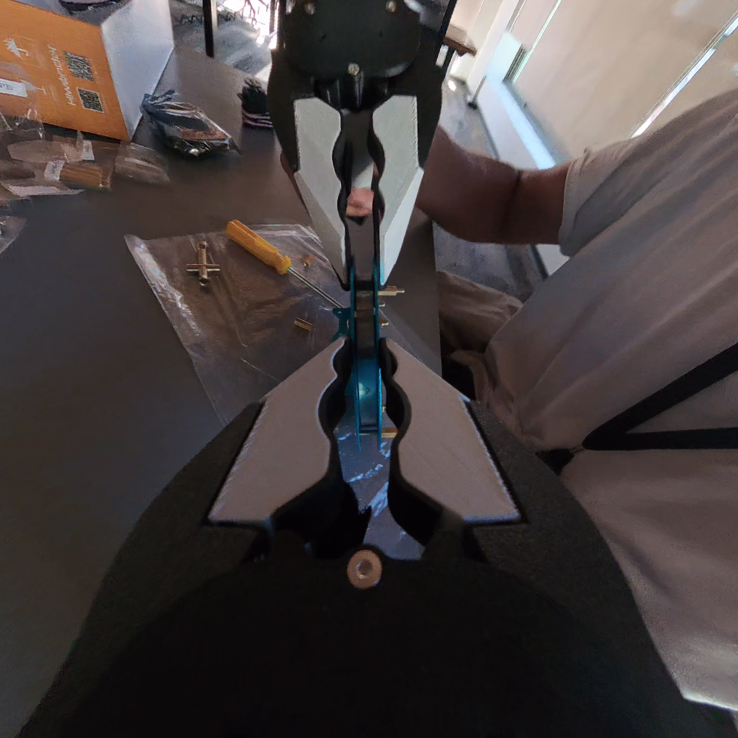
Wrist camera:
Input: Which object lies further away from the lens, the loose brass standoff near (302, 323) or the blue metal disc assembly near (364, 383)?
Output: The loose brass standoff.
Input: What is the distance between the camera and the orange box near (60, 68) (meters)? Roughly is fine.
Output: Looks like 0.27m.
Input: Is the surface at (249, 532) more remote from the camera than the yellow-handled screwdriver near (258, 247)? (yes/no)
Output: no
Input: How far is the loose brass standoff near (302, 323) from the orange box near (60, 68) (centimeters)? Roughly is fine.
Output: roughly 31cm
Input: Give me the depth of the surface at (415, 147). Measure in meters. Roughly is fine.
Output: Its depth is about 0.16m.
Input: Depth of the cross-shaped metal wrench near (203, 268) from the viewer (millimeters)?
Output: 258mm from the camera.
